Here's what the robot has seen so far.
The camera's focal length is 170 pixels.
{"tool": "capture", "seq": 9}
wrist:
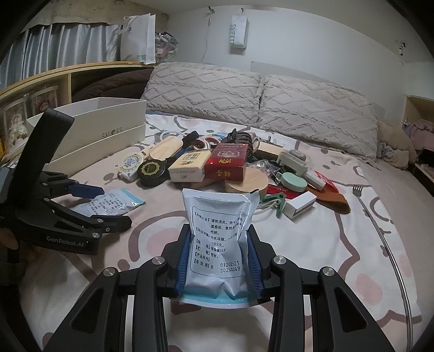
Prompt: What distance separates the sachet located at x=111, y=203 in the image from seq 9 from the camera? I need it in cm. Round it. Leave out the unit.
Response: 18

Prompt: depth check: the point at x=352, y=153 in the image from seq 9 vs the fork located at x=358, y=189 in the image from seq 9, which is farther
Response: point at x=352, y=153 in the image from seq 9

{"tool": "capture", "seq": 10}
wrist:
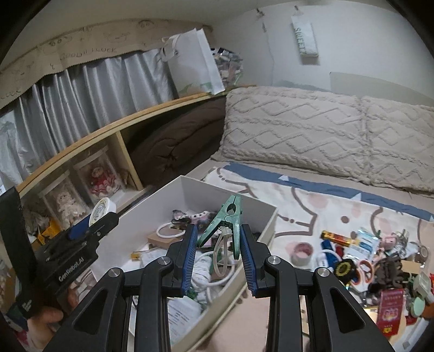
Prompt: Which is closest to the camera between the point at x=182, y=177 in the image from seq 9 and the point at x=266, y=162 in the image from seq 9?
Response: point at x=182, y=177 in the image from seq 9

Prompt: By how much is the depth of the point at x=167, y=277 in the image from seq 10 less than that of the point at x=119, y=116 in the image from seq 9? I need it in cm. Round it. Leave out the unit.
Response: 25

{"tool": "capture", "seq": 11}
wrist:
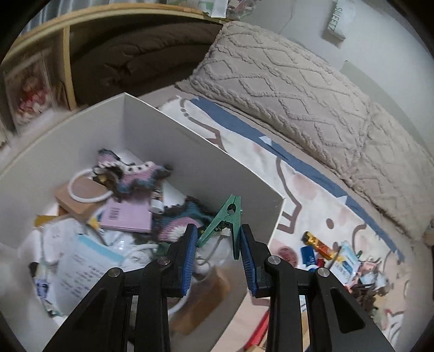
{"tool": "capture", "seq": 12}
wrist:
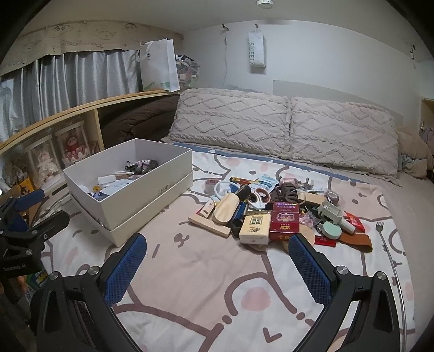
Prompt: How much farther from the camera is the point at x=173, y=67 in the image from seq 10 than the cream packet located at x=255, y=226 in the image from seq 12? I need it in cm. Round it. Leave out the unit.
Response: 43

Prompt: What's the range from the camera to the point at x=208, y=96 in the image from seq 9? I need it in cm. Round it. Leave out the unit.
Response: 72

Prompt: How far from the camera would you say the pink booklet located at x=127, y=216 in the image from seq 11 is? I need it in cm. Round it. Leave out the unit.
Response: 18

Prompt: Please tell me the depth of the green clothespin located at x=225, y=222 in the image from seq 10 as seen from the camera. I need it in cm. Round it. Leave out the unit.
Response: 12

